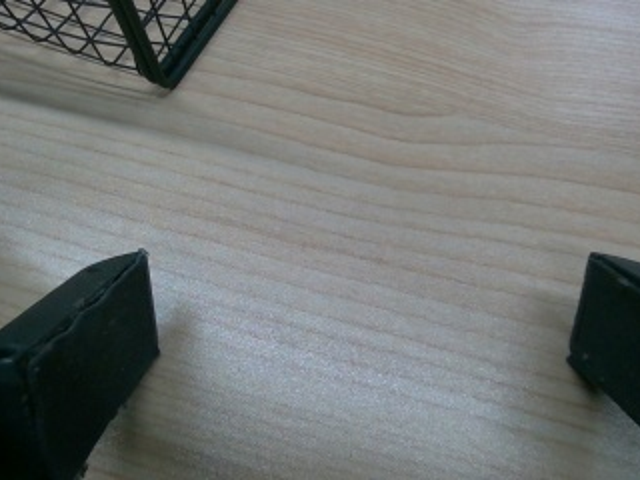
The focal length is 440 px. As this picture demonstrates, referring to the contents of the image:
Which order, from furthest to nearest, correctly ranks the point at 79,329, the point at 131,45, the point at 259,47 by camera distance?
1. the point at 259,47
2. the point at 131,45
3. the point at 79,329

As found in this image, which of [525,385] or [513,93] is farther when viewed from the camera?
[513,93]

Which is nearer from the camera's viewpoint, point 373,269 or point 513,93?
point 373,269

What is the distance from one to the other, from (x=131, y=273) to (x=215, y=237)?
1.41 inches

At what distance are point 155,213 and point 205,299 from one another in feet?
0.092

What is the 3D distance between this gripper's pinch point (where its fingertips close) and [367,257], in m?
0.008

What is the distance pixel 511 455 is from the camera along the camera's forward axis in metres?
0.085

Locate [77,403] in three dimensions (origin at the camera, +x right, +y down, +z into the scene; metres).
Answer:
(-0.034, 0.023, 0.061)

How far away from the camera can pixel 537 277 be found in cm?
10.2

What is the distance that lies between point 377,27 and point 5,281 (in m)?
0.130

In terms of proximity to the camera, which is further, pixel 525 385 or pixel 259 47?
pixel 259 47

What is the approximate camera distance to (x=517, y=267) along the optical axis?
4.05 inches

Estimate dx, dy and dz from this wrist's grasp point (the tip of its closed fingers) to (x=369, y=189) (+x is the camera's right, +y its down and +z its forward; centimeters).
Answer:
(0.3, -2.0, 0.2)

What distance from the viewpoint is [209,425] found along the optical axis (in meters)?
0.089

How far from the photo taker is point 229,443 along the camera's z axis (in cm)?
8.7

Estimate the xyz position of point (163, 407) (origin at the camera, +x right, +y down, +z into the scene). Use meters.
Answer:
(-0.033, 0.035, 0.091)

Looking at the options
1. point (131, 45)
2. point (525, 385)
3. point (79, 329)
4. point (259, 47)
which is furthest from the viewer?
point (259, 47)

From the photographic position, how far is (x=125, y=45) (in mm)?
139

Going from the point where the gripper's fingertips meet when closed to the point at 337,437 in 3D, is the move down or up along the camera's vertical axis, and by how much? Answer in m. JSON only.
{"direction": "down", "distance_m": 0.033}

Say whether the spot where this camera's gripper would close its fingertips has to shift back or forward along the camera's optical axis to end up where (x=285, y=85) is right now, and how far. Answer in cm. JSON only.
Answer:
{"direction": "forward", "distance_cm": 1.9}

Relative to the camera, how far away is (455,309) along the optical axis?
9.9 cm

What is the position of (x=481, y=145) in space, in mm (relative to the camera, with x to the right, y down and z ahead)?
(44, -26, 120)

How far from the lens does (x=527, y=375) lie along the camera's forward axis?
92 millimetres

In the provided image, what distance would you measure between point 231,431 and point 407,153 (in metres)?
0.081

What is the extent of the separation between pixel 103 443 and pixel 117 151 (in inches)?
2.96

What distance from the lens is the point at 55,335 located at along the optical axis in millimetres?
57

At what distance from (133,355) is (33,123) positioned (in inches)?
3.58
